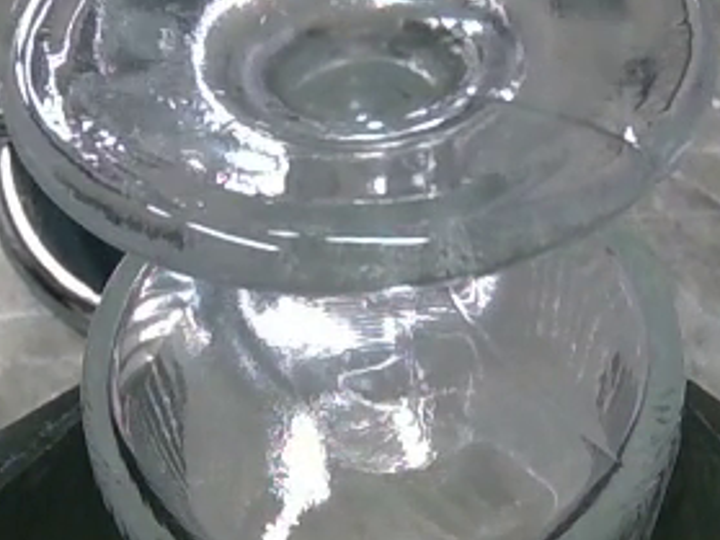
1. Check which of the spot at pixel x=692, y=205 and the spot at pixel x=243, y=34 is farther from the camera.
The farther one is the spot at pixel x=692, y=205.
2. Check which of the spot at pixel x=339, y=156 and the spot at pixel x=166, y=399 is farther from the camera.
It's the spot at pixel x=166, y=399.
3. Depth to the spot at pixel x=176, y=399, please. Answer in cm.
Close to 11 centimeters.
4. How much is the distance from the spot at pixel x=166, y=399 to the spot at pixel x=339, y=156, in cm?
About 4 centimeters, straight-line.
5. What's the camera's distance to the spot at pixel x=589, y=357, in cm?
About 11 centimeters.
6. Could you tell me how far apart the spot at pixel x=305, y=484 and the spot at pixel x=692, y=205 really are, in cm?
Straight line: 31 centimeters.
